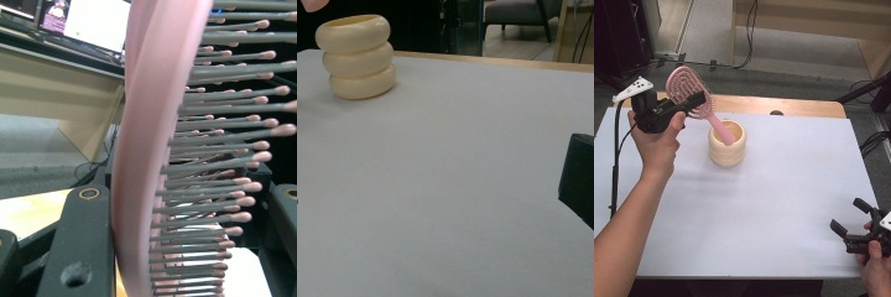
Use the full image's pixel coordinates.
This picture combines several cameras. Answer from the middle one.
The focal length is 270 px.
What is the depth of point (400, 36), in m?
1.391
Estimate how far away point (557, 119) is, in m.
0.275
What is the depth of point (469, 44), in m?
1.887
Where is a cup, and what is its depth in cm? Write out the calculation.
Pixel: (358, 58)
Edge pixels: (323, 61), (392, 53)
Size in pixels = sqrt((392 - 323)^2 + (61 - 53)^2) = 69 px
Physical size ≈ 9.6 cm
Distance = focal length * physical size / size in pixels = 270 * 9.6 / 69 = 37.6 cm
